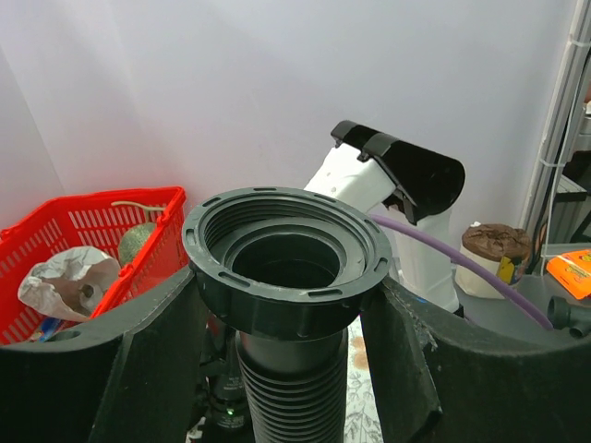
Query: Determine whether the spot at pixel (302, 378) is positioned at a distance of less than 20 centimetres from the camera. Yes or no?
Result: Yes.
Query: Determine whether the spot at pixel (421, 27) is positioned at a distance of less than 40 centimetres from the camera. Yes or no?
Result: No.
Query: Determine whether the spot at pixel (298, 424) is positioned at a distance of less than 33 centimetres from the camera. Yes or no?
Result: Yes.
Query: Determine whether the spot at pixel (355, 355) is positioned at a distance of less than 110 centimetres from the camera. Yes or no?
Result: Yes.
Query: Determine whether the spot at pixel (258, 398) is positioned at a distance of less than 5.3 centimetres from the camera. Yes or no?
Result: No.
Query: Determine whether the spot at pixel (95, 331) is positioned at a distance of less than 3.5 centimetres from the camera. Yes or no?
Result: No.
